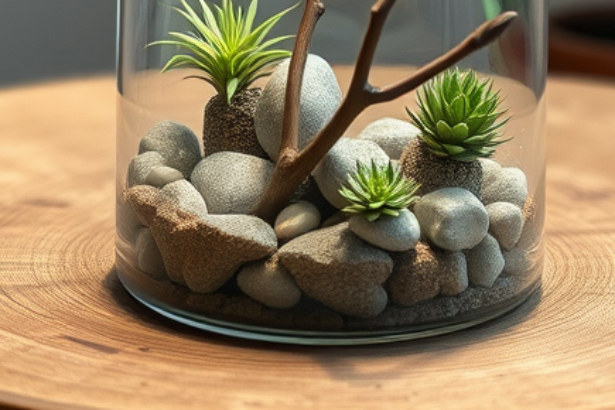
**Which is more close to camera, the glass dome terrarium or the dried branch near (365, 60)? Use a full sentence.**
Between the glass dome terrarium and the dried branch near (365, 60), the one closer to the camera is the dried branch.

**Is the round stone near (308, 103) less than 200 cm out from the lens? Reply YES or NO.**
YES.

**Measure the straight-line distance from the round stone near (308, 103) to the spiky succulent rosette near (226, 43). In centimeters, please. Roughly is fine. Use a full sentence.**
distance from the round stone near (308, 103) to the spiky succulent rosette near (226, 43) is roughly 5 cm

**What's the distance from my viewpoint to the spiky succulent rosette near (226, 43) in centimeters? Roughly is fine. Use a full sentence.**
Measured from the camera, the spiky succulent rosette near (226, 43) is 80 cm away.

